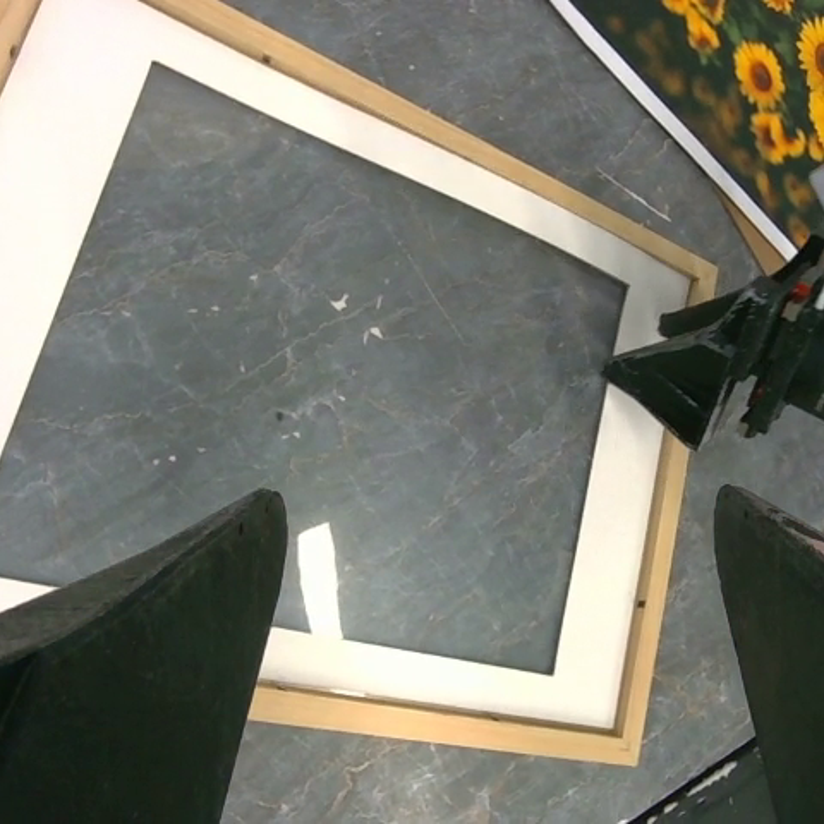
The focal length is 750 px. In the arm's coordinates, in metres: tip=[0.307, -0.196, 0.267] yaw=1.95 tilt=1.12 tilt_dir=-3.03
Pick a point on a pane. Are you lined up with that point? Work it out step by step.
Pane: at (330, 344)
Going straight down, the gripper lands at: (256, 527)
Offset right in the picture ≈ 0.033 m
Offset up in the picture ≈ 0.098 m
Picture right, in the arm's axes = (cos(yaw), sin(yaw)) = (cos(1.95), sin(1.95)) = (-0.370, 0.929)
Picture up, in the arm's axes = (-sin(yaw), cos(yaw)) = (-0.929, -0.370)
Move = offset right × picture right + offset up × picture up = 0.033 × (-0.370, 0.929) + 0.098 × (-0.929, -0.370) = (-0.103, -0.006) m
Target = tip + move = (0.307, -0.196) + (-0.103, -0.006) = (0.204, -0.202) m
Distance to move = √((-0.103)² + (-0.006)²) = 0.103 m
Lined up (within 0.02 m)? 0.103 ≥ 0.02, so no
